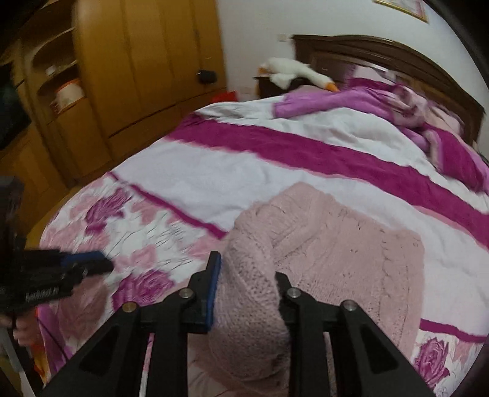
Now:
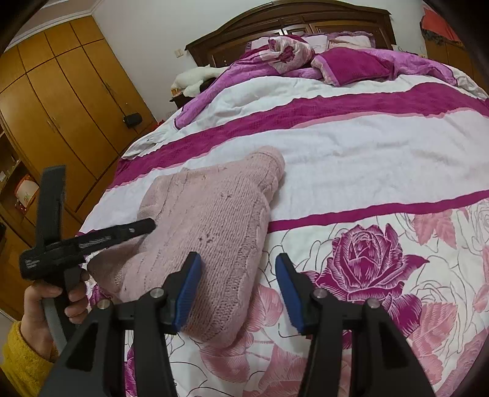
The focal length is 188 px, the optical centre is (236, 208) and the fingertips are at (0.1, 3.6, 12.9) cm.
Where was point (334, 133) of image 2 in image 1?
[443, 237]
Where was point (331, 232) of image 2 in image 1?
[424, 337]
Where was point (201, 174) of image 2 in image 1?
[356, 219]
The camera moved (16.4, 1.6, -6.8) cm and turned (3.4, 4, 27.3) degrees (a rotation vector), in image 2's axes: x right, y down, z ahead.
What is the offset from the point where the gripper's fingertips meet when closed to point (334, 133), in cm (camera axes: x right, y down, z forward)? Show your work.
Match in image 1: (443, 237)
Lens distortion: too large to triangulate
Estimated depth ≈ 24.8 cm
Right of the camera ≈ 15.5 cm
Down from the camera ≈ -11.8 cm
Offset = (right, down, depth) - fingertips = (15.5, -11.8, 24.8) - (0.1, 3.6, 12.9) = (15.4, -15.4, 11.9) cm
Is that point where the fingertips would close? no
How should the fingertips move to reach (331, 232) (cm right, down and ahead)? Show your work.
Match in image 1: (424, 337)
Lens distortion: too large to triangulate
Estimated depth ≈ 15.9 cm
Right of the camera ≈ 9.0 cm
Down from the camera ≈ 2.2 cm
Offset = (right, down, depth) - fingertips = (9.0, 2.2, 15.9) - (0.1, 3.6, 12.9) = (8.9, -1.4, 3.0) cm
Is that point where the fingertips would close? no
